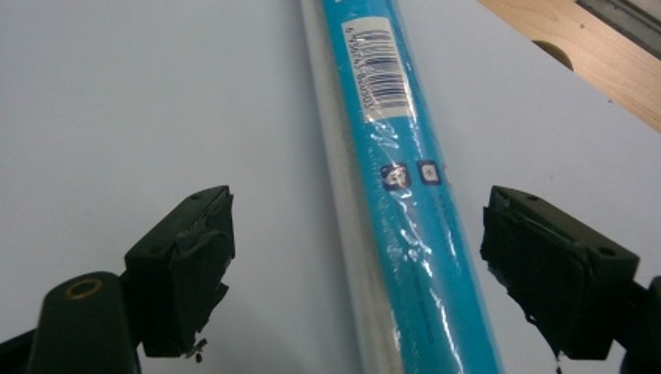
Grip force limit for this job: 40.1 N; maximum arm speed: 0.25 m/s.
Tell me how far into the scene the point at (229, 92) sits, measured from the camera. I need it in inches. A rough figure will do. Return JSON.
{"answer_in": 9}
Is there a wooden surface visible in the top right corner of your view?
Yes, a light wooden surface shows in the top right corner.
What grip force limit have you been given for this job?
40.1 N
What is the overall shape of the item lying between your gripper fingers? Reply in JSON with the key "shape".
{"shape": "long cylinder"}
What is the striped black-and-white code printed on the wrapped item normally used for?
Scanning to identify the product
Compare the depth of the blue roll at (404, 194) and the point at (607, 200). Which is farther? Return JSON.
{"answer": "point at (607, 200)"}
